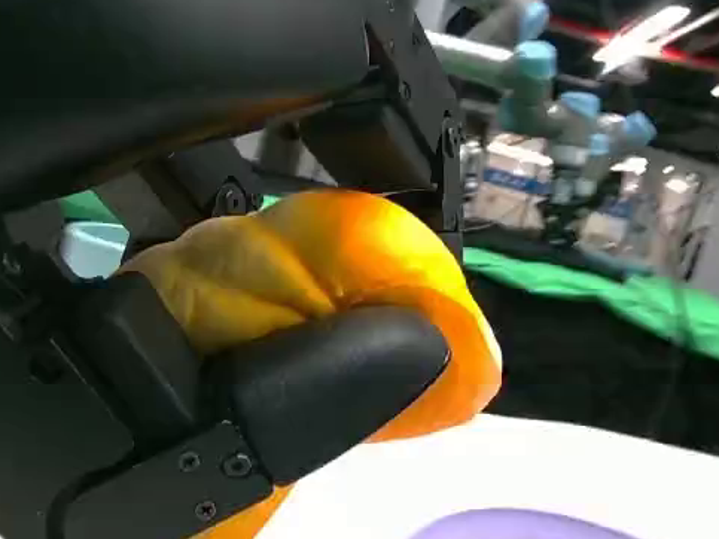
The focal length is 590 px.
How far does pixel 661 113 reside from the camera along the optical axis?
5.266 metres

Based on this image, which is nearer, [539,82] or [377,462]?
[377,462]

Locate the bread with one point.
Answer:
(328, 283)

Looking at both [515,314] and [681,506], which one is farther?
[515,314]

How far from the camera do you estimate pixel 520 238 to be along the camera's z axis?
1095mm

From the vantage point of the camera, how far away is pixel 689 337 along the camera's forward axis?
0.674 meters

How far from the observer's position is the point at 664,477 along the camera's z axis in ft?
1.474

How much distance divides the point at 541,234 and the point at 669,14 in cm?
378.7

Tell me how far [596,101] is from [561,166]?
133 millimetres

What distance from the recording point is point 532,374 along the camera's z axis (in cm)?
69.4

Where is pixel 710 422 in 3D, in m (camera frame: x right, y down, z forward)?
(0.413, 0.180, 0.679)

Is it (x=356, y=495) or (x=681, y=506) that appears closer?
(x=356, y=495)

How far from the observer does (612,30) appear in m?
4.414

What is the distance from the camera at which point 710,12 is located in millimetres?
3896

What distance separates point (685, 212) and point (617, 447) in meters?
5.744

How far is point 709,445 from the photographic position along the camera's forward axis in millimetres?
684

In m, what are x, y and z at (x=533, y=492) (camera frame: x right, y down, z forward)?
(0.110, 0.141, 0.372)

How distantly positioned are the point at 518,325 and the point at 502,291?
0.146 feet
